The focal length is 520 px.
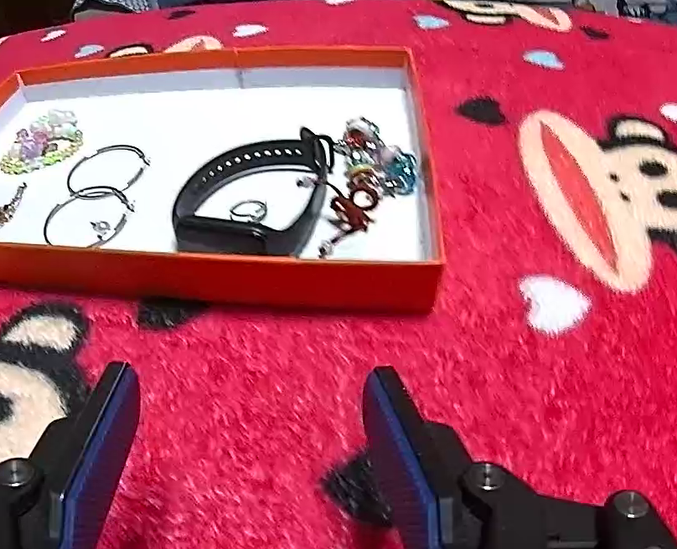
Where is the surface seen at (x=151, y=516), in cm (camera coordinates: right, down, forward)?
(-5.7, 8.0, 14.6)

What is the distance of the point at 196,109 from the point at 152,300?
160mm

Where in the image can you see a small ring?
(248, 210)

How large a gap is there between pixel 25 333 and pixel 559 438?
221 mm

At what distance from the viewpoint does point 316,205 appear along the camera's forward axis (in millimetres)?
234

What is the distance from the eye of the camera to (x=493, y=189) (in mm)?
260

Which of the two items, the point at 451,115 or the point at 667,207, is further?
the point at 451,115

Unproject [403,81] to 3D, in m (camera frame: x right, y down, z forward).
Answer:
(0.046, -0.127, 0.325)

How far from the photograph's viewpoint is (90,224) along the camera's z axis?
243 mm

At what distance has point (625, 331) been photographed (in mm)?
194

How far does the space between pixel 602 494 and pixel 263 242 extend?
0.160 m

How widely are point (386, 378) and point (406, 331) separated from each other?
8.9 cm

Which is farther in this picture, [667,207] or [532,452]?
[667,207]

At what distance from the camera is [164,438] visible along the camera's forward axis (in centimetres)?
16.6

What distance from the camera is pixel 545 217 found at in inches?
9.63

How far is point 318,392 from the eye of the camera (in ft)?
0.604

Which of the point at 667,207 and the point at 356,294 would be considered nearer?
the point at 356,294

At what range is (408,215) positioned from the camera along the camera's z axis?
0.246 meters
